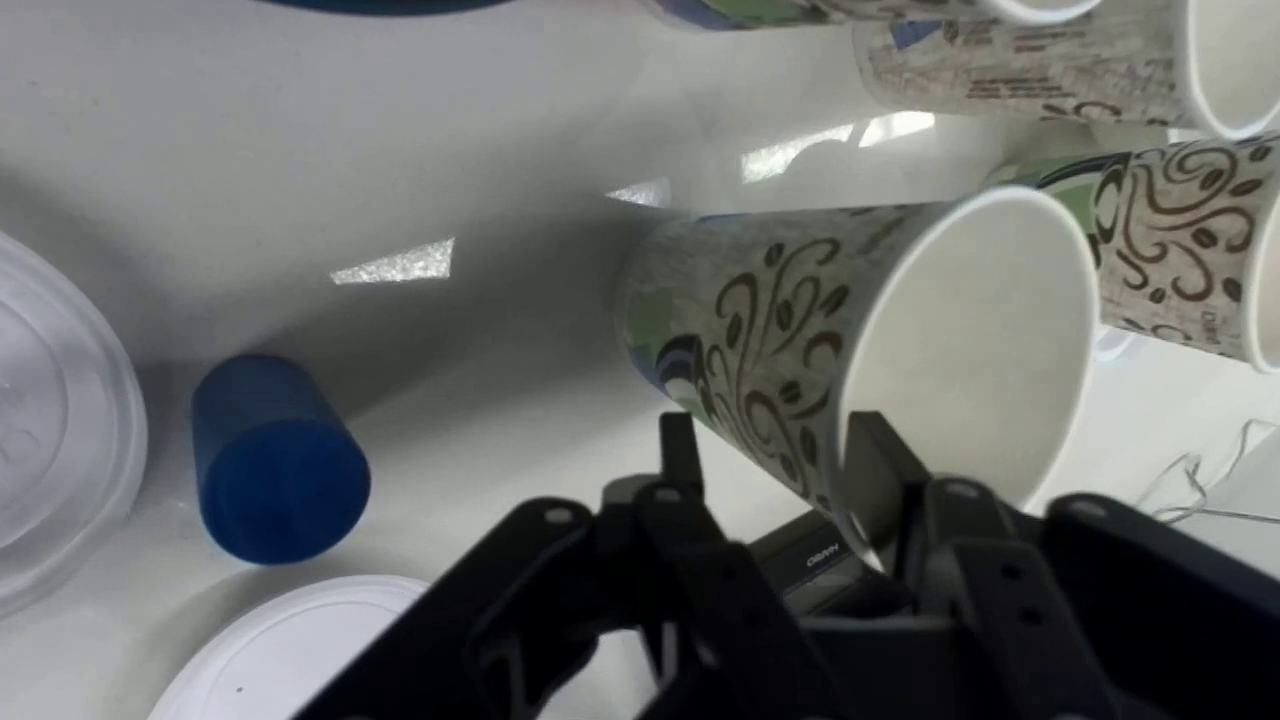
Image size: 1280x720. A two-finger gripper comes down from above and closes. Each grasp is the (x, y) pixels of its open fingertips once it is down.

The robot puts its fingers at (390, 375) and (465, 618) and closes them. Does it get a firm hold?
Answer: No

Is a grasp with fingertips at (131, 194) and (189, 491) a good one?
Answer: No

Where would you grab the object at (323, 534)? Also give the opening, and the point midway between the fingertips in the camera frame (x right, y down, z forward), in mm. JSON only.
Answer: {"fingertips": [[133, 489], [388, 404]], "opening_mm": 52, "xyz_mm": [-83, 18, 162]}

